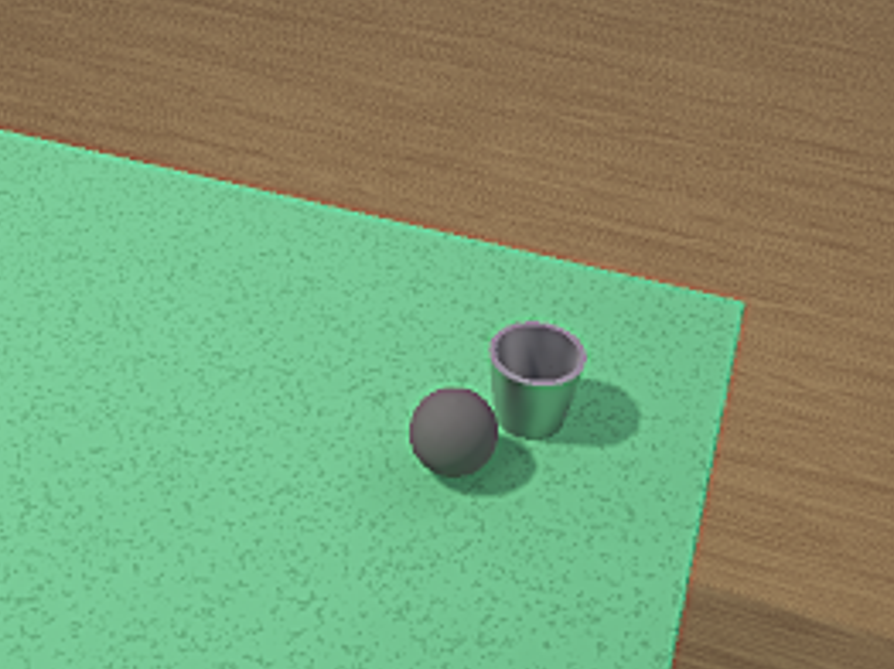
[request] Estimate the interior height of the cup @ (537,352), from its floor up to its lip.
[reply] 59 millimetres
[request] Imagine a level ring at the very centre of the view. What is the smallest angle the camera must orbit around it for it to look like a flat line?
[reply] 40°
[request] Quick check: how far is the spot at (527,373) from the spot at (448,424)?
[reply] 119 millimetres
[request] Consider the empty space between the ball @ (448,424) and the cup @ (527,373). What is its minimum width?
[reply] 16 millimetres
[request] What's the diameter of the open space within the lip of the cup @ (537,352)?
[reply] 61 millimetres
